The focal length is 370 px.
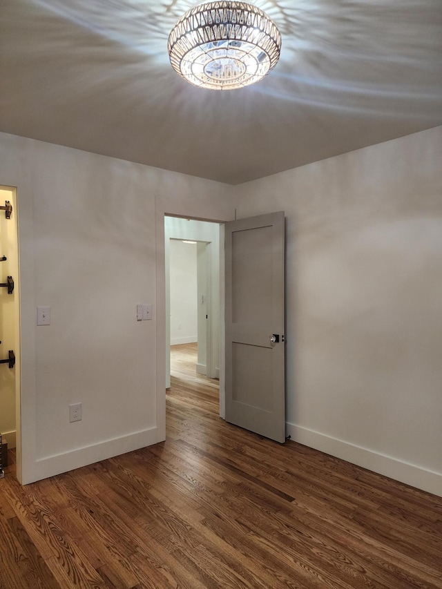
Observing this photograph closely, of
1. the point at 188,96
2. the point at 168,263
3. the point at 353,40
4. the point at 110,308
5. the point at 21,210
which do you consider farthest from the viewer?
the point at 168,263

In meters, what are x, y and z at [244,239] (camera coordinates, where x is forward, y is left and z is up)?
(3.63, -0.23, 0.53)

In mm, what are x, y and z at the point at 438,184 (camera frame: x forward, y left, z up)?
(2473, -1448, 730)

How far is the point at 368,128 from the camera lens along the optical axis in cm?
246

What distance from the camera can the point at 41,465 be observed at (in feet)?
8.79

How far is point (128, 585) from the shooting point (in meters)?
1.74

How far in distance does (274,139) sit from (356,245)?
1027 millimetres

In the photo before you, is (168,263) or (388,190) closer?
(388,190)

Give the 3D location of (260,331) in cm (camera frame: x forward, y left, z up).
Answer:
(348, -37, -35)

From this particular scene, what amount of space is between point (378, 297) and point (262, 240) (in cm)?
116

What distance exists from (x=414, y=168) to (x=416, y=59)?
104 cm

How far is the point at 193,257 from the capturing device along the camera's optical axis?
366 inches

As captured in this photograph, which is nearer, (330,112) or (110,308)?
(330,112)

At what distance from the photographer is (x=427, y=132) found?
98.4 inches

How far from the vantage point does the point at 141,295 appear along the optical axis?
3207 mm

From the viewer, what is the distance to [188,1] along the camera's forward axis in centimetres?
137

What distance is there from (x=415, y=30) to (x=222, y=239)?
2589mm

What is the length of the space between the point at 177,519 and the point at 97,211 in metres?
2.25

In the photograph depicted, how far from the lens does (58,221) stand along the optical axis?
275 centimetres

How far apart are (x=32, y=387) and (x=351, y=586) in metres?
2.26

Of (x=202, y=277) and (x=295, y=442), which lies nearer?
(x=295, y=442)

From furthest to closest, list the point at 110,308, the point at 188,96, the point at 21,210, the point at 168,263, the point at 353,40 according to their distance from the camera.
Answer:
1. the point at 168,263
2. the point at 110,308
3. the point at 21,210
4. the point at 188,96
5. the point at 353,40

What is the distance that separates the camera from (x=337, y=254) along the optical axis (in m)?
3.03
